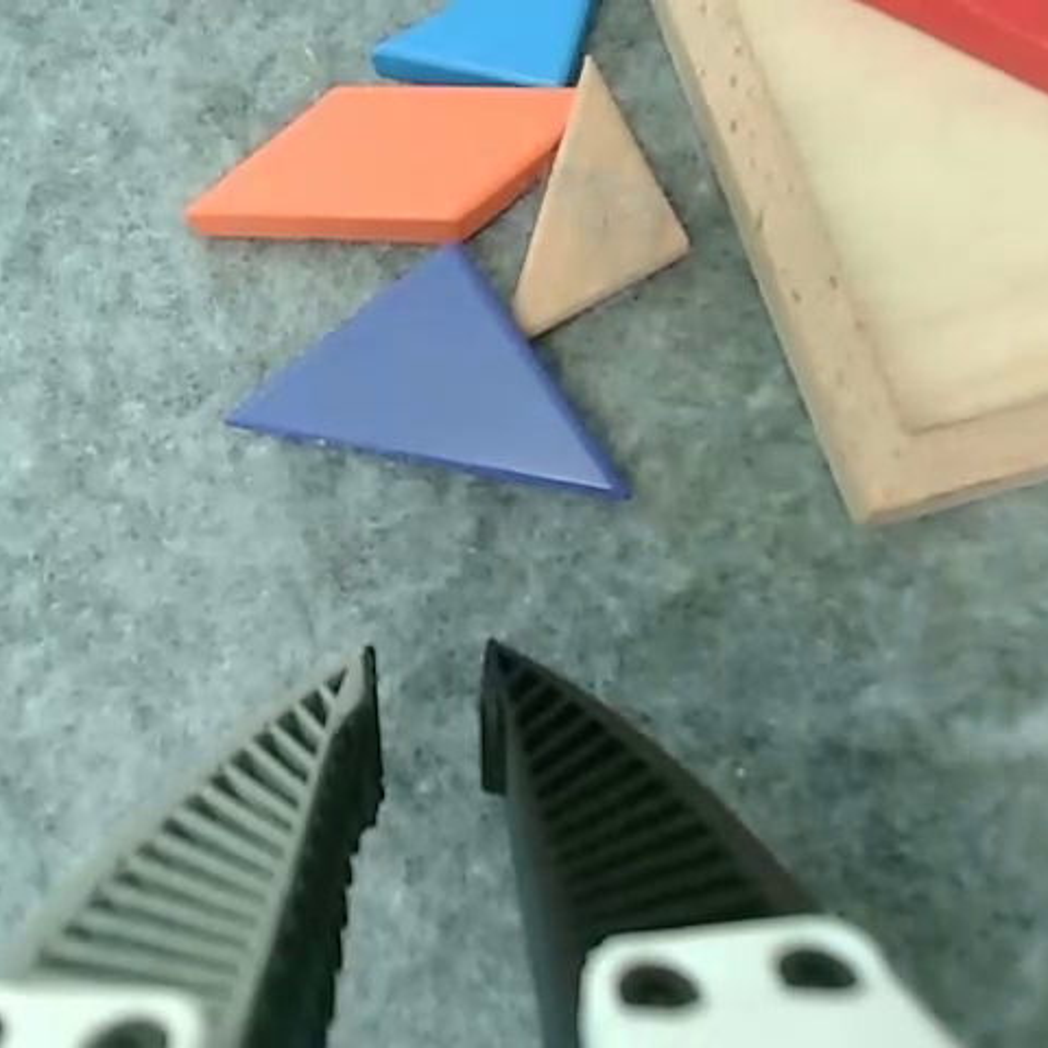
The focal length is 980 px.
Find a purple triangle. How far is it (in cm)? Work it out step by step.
Pixel: (439, 383)
Endpoints: (427, 461), (464, 253)
Size in the image = √((464 − 427)² + (461 − 253)²) = 211 px
Physical size ≈ 3.3 cm
Depth = focal length × physical size ÷ size in the image = 980 × 3.3 ÷ 211 = 15.3 cm
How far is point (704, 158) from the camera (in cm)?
16.8
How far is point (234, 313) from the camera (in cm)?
17.6
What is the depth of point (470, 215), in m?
0.165
